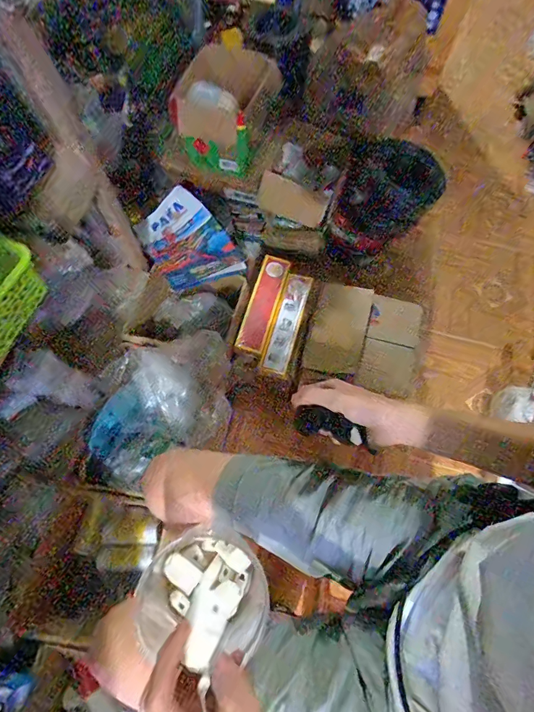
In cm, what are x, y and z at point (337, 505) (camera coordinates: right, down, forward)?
(8.5, 18.0, 46.3)

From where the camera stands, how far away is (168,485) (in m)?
0.496

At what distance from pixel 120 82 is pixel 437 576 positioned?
1161 mm

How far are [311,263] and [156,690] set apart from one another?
3.750 feet

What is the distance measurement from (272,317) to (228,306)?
119 millimetres

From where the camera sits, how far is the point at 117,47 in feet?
2.914

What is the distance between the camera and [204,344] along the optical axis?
38.39 inches

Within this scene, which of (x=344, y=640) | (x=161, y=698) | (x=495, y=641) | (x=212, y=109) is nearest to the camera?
(x=161, y=698)

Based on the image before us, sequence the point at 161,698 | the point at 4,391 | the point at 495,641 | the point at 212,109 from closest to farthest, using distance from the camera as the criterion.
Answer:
the point at 161,698 < the point at 495,641 < the point at 4,391 < the point at 212,109

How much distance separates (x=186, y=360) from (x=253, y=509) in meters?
0.554

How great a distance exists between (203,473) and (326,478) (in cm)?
16.2

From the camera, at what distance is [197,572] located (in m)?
0.487

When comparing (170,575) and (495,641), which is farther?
(170,575)

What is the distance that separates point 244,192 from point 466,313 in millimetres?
769

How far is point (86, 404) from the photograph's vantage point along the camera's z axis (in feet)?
2.753

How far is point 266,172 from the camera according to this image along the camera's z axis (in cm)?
104.9

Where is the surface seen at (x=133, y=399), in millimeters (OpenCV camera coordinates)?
(-298, 97, 859)

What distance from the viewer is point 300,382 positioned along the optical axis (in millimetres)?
942

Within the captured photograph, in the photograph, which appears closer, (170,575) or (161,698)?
(161,698)

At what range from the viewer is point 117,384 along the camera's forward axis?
86.4 centimetres

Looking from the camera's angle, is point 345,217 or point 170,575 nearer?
point 170,575

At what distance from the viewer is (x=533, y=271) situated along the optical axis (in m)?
1.013

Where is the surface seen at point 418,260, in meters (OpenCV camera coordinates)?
(0.437, -0.276, 1.117)
